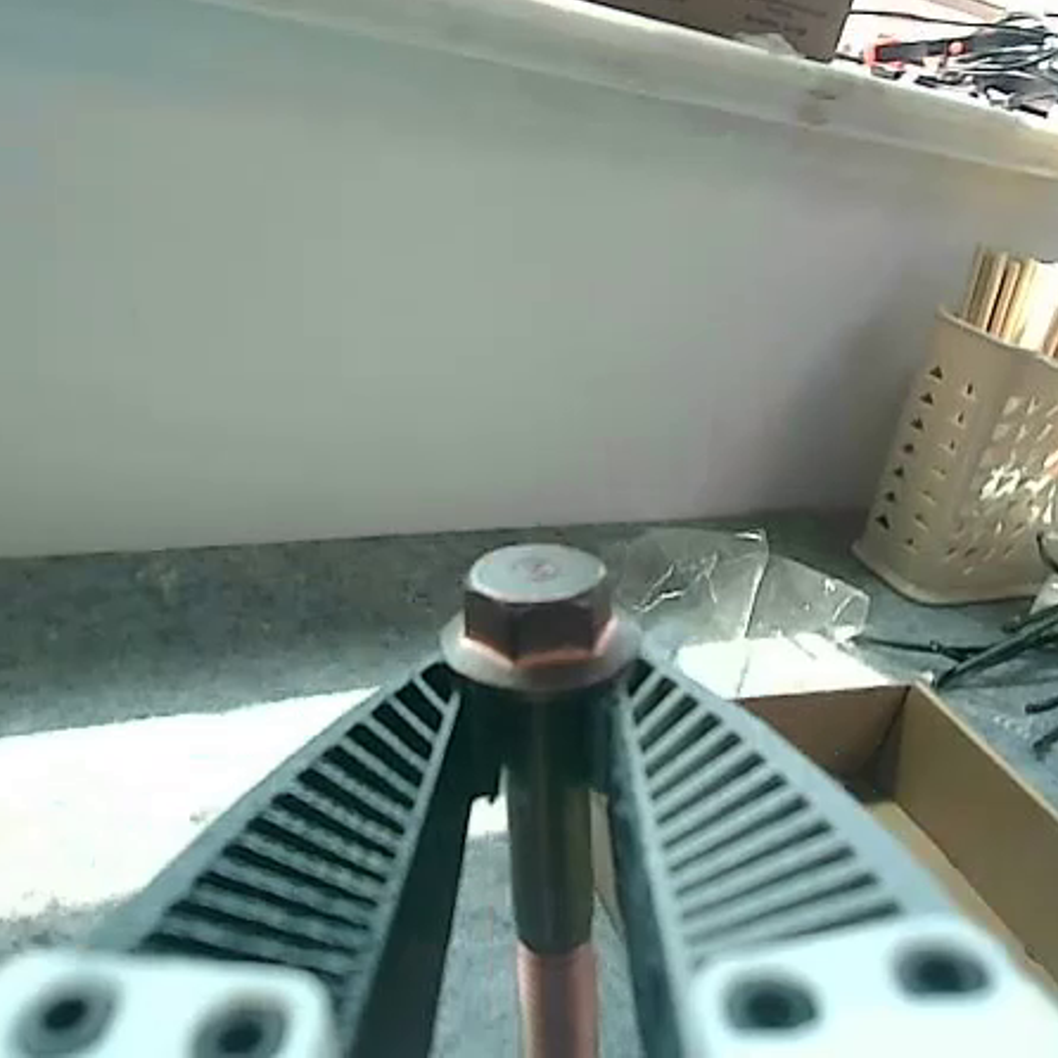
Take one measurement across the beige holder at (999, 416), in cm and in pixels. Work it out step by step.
True span ≈ 15.2 cm
Opposite edges: (963, 601), (1049, 360)
Apparent span = √((1049 − 963)² + (601 − 360)²) = 256 px
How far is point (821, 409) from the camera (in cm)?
66.2
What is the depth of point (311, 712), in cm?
41.8
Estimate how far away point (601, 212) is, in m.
0.52
